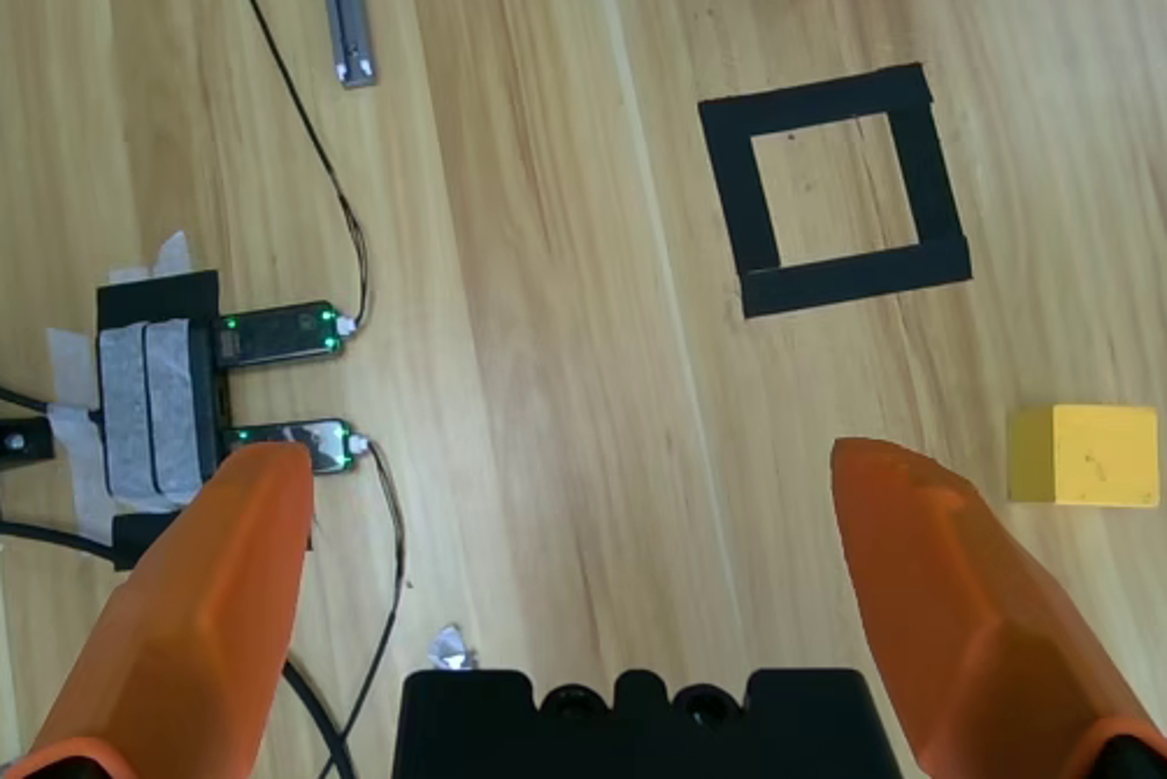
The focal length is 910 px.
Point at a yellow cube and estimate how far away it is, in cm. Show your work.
Pixel: (1086, 452)
Opposite edges: (1083, 405), (1083, 505)
Apparent size = 505 − 405 = 100 px
True size ≈ 3.9 cm
Distance = focal length × true size ÷ apparent size = 910 × 3.9 ÷ 100 = 35.5 cm
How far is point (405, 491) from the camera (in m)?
0.399
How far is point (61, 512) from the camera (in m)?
0.403
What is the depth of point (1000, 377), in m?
0.395
